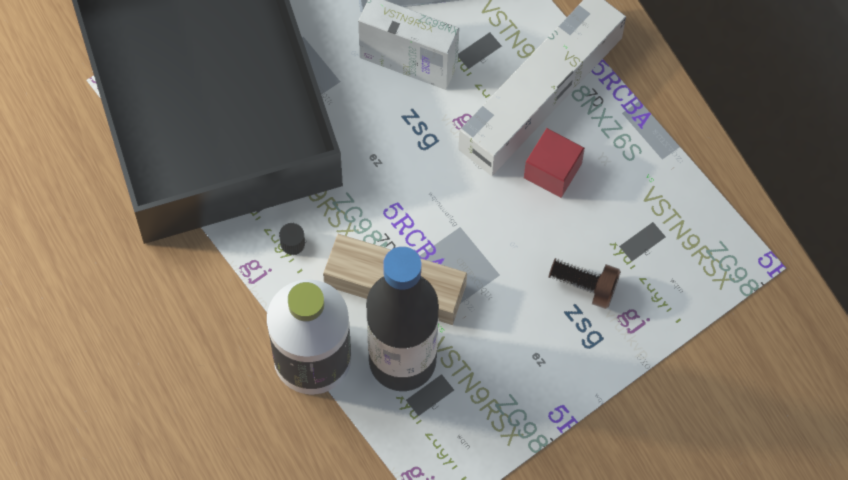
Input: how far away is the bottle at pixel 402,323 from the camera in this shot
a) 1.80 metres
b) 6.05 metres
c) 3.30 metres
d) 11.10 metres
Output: a
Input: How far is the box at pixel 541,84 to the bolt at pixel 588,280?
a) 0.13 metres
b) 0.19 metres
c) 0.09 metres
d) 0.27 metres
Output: b
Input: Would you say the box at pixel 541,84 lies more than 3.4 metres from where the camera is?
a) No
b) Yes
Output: a
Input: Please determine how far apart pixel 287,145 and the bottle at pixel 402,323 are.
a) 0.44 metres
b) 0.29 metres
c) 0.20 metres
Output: b
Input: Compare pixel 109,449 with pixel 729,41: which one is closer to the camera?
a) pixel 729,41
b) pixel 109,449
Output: b
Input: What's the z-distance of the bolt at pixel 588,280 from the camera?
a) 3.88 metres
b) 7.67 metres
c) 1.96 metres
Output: c
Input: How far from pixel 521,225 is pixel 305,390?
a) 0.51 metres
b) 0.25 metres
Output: b
